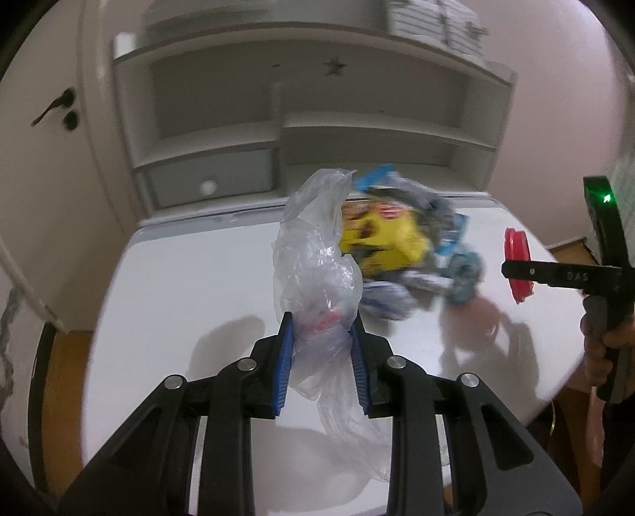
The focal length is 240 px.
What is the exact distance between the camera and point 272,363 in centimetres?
7.9

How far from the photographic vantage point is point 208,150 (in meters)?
0.33

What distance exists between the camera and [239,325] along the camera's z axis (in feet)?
0.81

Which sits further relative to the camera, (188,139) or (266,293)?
(188,139)

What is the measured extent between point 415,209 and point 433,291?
0.11 metres

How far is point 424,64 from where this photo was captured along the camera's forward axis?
0.41 metres

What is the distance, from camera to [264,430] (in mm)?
172

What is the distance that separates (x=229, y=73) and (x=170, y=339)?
0.48 m

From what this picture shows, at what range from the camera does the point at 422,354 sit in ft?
0.74

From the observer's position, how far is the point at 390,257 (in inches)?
9.61

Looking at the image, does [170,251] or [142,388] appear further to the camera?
[170,251]

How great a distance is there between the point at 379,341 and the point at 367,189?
257 mm

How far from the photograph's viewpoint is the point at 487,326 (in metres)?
0.24

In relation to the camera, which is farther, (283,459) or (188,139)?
(188,139)

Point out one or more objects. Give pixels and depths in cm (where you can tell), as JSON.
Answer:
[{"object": "white table", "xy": [179, 286], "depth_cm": 27.7}, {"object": "lid", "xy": [518, 246], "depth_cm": 20.1}, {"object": "drawer", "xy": [206, 187], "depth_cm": 38.0}, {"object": "clear crumpled plastic bag", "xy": [318, 262]}]

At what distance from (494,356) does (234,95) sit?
0.61m

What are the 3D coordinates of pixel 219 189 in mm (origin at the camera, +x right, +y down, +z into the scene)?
(-174, -123, 399)

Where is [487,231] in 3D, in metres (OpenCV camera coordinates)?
(0.327, -0.052, 0.384)
